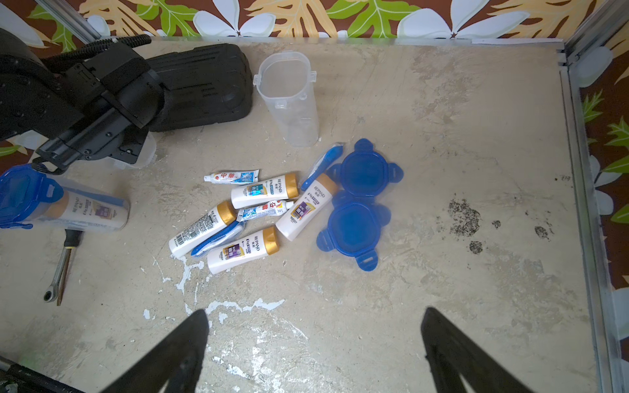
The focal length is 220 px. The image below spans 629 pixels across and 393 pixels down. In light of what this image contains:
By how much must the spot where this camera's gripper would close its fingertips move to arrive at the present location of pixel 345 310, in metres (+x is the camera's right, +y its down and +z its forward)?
(0.050, 0.114, 0.245)

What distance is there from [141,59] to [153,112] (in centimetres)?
5.4

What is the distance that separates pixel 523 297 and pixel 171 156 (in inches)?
25.69

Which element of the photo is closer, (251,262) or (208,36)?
(251,262)

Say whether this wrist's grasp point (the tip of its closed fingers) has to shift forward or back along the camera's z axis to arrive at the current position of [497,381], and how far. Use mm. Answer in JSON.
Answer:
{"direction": "back", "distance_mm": 35}

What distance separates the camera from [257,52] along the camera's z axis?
1.699ft

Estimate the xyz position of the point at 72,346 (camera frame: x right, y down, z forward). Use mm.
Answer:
(-423, 246, 388)

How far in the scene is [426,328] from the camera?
0.304 ft

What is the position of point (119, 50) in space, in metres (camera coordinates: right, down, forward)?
(-0.214, -0.149, 0.243)

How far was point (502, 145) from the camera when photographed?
1.233 feet

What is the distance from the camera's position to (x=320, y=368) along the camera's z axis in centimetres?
32.4

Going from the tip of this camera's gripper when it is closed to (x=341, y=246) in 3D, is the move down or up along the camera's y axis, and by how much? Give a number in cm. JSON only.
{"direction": "down", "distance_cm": 2.7}

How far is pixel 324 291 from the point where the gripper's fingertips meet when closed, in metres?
0.273

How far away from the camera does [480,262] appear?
332 millimetres

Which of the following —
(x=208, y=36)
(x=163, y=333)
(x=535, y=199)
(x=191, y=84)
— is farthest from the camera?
(x=208, y=36)

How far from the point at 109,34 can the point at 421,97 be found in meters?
0.874

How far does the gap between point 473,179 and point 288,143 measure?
1.077 ft

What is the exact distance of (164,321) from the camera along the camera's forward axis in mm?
376

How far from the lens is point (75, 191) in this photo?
0.357 metres

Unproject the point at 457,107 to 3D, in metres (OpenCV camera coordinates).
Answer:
(0.266, -0.151, 0.408)

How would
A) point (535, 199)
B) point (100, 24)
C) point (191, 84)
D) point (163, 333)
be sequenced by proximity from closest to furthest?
point (535, 199), point (163, 333), point (191, 84), point (100, 24)

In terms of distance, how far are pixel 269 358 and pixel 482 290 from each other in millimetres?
330

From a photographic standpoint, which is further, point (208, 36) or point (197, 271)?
point (208, 36)

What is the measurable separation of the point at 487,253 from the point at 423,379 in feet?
0.629

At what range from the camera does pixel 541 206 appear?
341 millimetres

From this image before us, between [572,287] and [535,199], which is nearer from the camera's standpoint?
[572,287]

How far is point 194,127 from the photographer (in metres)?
0.482
